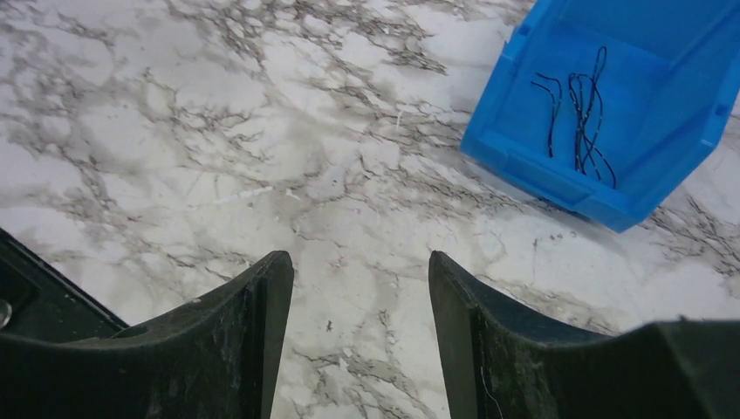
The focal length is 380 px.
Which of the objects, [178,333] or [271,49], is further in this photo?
[271,49]

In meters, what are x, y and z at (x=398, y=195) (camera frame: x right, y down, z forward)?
(0.025, -0.015, 0.360)

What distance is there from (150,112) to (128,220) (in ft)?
0.410

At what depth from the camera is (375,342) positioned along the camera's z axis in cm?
31.5

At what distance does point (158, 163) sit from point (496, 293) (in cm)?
38.8

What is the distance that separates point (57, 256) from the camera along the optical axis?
0.356 meters

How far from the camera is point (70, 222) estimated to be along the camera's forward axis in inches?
14.50

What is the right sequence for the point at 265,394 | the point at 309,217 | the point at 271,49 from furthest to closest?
the point at 271,49, the point at 309,217, the point at 265,394

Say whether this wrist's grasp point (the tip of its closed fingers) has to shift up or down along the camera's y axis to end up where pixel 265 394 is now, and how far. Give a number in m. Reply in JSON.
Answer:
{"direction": "down", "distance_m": 0.036}

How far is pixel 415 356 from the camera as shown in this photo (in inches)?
12.20

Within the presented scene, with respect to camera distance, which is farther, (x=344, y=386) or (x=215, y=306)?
(x=344, y=386)

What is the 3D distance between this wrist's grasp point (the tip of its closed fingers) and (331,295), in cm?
19.2

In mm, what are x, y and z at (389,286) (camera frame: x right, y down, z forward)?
(15, 65, 331)

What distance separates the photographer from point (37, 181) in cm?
38.7

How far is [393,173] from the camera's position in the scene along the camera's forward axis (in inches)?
14.52

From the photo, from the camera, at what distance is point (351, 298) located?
32.9 centimetres

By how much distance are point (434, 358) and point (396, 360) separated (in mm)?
31

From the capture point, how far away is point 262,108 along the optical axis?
0.403 meters

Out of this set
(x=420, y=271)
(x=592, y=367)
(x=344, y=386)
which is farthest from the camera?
(x=420, y=271)

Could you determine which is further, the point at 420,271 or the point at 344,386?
the point at 420,271

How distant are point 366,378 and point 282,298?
0.204m

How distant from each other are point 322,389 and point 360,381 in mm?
32

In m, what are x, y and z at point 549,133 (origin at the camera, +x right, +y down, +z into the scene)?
(0.174, -0.076, 0.369)

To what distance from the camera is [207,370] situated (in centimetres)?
7.4

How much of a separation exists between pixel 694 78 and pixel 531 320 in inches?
14.19

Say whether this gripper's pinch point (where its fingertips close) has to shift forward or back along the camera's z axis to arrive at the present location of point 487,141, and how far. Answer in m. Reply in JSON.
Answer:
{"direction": "forward", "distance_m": 0.164}

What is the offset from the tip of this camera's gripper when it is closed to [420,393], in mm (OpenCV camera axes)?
(43, 125, 151)
